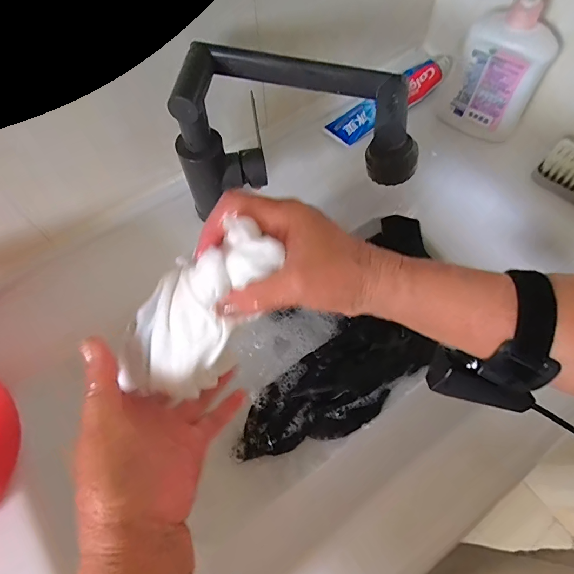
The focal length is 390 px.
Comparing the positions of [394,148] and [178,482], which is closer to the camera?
[178,482]

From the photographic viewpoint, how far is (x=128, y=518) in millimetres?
224

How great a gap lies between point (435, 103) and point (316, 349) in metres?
0.40

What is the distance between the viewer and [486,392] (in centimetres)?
28.9

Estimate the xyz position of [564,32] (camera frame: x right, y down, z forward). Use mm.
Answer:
(334, -307, 471)

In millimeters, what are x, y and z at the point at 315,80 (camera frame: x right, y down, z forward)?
(27, -191, 362)

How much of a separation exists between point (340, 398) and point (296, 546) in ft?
0.53

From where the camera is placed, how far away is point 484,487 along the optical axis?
1.369 feet

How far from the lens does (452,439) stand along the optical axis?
43.9 centimetres

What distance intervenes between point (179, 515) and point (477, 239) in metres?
0.48

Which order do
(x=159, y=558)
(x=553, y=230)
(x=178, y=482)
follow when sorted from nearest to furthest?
(x=159, y=558) → (x=178, y=482) → (x=553, y=230)

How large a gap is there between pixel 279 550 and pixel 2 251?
0.44m

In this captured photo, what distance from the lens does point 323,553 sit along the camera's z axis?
414 millimetres

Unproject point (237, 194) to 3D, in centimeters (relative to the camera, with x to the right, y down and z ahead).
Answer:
(-3.2, -5.9, 25.1)

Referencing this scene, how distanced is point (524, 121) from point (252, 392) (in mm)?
502

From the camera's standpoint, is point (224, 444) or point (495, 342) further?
point (224, 444)

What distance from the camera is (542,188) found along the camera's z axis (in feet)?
1.56

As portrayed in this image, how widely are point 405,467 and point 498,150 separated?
40.9cm

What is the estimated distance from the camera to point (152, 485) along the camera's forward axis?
0.24m

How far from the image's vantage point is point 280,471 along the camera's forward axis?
1.461 ft

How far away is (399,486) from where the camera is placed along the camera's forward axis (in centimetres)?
44.2

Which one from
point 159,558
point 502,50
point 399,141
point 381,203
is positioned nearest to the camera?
point 159,558

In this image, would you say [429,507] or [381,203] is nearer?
[429,507]
